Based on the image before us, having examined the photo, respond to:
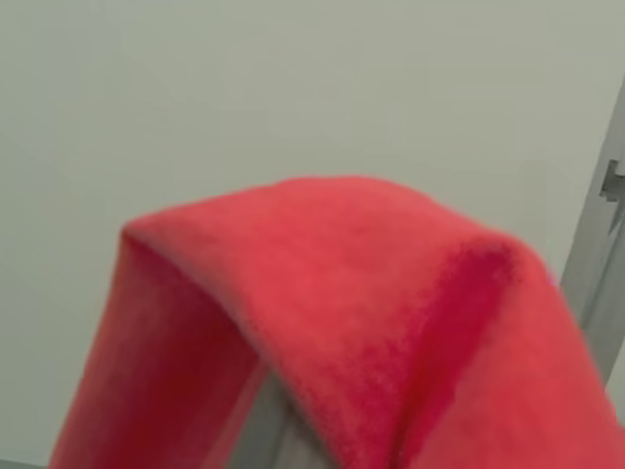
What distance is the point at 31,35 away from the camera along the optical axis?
60.8cm

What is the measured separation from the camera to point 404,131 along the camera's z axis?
2.077ft

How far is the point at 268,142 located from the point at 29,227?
9.36 inches

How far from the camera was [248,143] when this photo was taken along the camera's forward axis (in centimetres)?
64.2

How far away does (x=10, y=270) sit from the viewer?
27.49 inches

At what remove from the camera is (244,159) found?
25.48 inches

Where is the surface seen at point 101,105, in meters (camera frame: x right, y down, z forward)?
(-0.185, -0.114, 0.631)

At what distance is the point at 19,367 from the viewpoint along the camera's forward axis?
740 mm

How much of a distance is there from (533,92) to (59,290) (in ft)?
1.578

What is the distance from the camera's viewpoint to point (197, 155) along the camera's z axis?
64.7 cm

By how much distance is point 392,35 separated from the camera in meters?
0.599

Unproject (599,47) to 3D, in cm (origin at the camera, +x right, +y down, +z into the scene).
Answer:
(25.2, -16.3, 59.8)

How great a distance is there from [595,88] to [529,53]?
0.227 feet

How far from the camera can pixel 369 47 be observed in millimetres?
604

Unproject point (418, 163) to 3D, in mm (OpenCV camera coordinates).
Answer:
(97, -64, 644)
